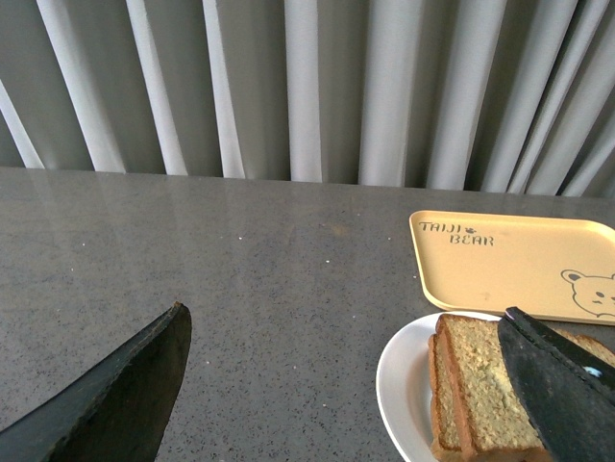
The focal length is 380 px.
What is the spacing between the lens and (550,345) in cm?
8.2

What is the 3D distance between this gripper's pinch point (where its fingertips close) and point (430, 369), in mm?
277

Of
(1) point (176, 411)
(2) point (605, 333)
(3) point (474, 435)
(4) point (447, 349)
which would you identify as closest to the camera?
(3) point (474, 435)

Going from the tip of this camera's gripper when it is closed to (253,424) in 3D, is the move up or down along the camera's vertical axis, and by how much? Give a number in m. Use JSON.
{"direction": "down", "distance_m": 0.139}

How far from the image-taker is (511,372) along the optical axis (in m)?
0.095

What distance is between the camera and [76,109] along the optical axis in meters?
0.694

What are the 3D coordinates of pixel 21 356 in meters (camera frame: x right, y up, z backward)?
(-0.292, -0.124, -0.387)

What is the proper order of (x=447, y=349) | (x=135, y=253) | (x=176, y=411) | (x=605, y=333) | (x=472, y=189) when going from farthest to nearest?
(x=472, y=189), (x=135, y=253), (x=605, y=333), (x=176, y=411), (x=447, y=349)

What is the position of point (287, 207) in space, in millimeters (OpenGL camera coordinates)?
(-34, 47, -650)

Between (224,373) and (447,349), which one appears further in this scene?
(224,373)

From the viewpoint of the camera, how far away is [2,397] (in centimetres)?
34.8

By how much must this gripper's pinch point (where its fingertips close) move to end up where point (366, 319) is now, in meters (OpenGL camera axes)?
(0.057, -0.072, -0.326)

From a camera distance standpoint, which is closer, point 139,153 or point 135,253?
point 135,253

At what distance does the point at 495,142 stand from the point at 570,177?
0.152 metres

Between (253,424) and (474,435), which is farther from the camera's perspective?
(253,424)

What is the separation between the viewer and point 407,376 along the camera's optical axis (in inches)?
13.40

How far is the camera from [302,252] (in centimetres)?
53.8

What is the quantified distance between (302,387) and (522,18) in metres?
0.589

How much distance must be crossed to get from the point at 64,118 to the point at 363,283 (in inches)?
26.27

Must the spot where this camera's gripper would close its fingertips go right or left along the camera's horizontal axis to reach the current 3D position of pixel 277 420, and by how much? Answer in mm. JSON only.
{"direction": "left", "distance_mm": 35}

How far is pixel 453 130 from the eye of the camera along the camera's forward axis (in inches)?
24.88

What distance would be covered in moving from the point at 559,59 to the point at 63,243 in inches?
30.90

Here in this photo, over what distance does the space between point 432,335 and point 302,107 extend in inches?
17.17

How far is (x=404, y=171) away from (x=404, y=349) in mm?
404

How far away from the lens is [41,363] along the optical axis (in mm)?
380

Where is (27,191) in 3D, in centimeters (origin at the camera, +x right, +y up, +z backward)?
(-52.7, 8.3, -71.3)

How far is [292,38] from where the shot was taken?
1.915 ft
